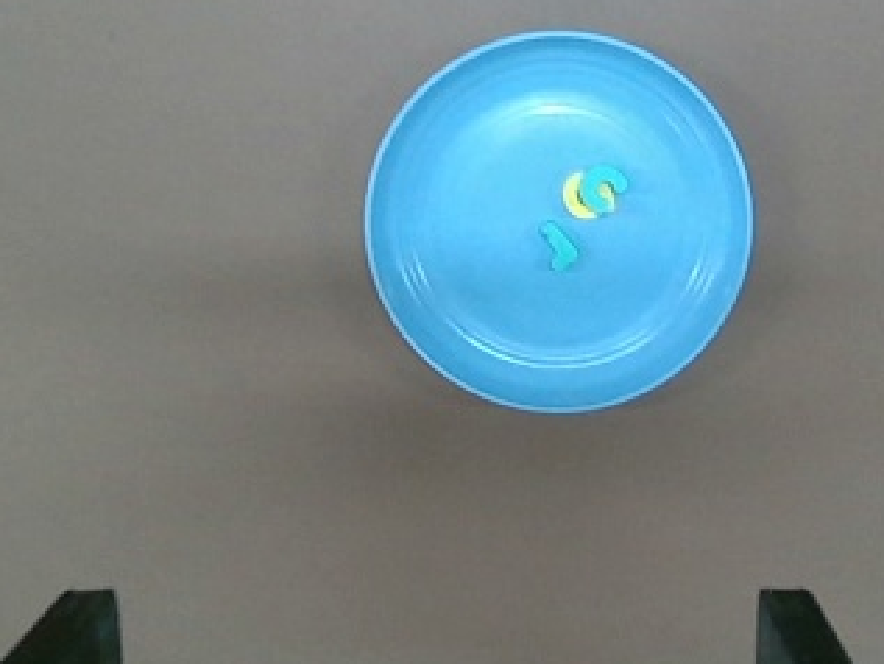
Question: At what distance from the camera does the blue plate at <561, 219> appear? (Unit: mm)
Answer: 570 mm

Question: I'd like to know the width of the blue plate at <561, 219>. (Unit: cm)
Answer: 19.7 cm

